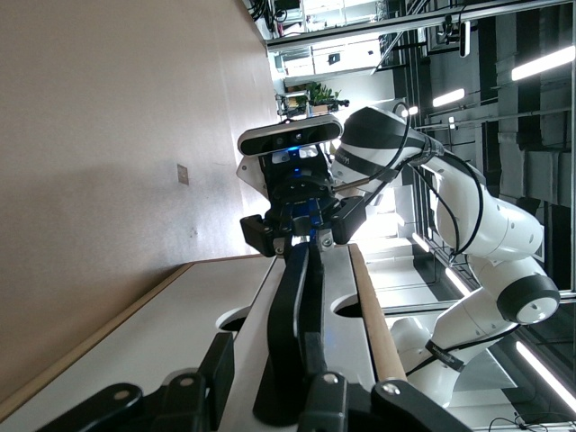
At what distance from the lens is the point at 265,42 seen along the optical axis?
1354 millimetres

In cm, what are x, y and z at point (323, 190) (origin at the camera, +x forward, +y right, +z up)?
(32.1, 3.0, 2.7)

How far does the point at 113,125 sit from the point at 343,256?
24.1 centimetres

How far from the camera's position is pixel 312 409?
0.315 feet

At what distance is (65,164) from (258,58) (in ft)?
3.482

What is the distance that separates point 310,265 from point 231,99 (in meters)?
0.571

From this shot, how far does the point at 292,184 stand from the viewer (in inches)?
12.34

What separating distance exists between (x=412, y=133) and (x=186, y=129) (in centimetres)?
30.5

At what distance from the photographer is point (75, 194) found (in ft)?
0.831

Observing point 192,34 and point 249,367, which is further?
point 192,34

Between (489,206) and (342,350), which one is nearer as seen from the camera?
(342,350)

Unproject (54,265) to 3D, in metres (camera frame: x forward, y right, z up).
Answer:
(0.226, -0.154, -0.030)

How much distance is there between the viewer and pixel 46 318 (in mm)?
214

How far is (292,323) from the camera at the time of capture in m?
0.147

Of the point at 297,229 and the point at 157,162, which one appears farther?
the point at 157,162

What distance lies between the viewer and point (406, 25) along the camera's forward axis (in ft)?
4.251

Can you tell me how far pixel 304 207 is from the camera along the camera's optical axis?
0.315 m

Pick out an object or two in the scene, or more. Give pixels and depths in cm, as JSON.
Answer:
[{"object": "handle", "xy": [293, 306], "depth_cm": 15.6}]
